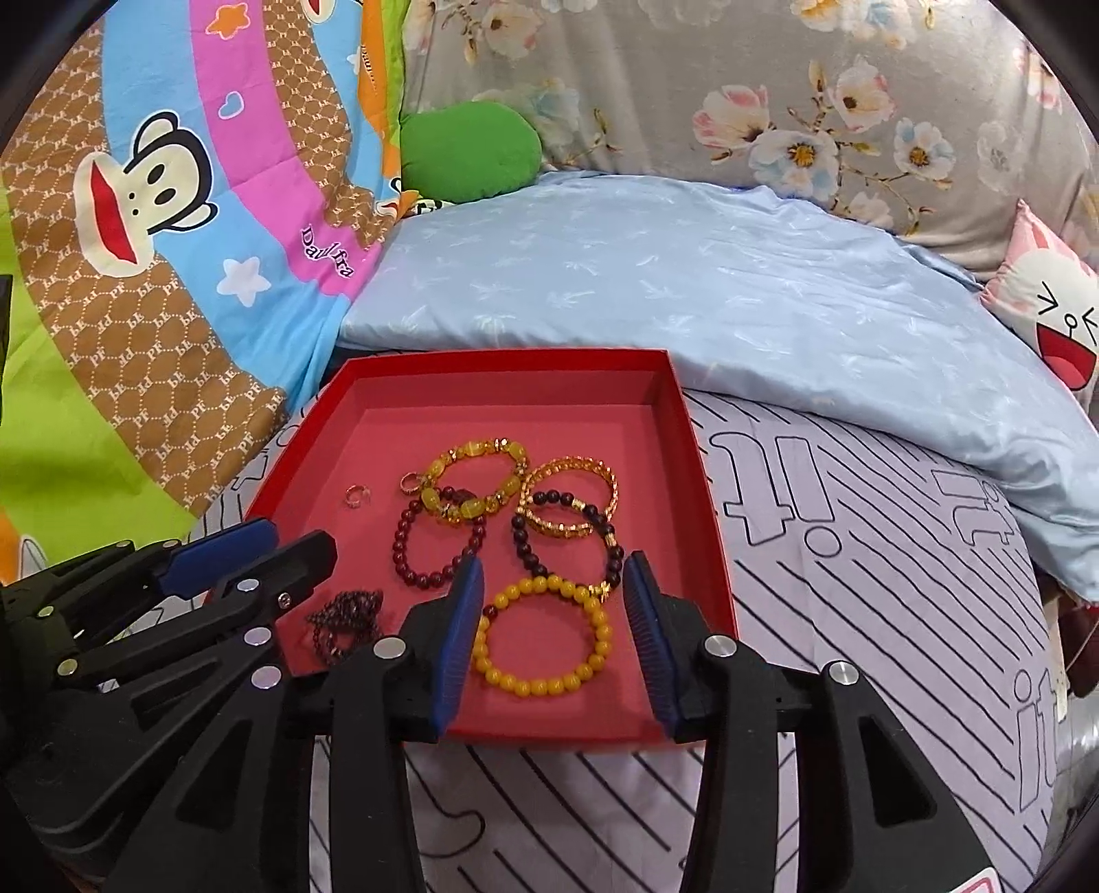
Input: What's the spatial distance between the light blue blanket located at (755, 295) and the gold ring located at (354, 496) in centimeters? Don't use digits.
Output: forty-two centimetres
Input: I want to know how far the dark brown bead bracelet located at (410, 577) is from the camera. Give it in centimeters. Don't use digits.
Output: twenty-one centimetres
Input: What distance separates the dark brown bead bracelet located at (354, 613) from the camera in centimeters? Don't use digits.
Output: eighteen centimetres
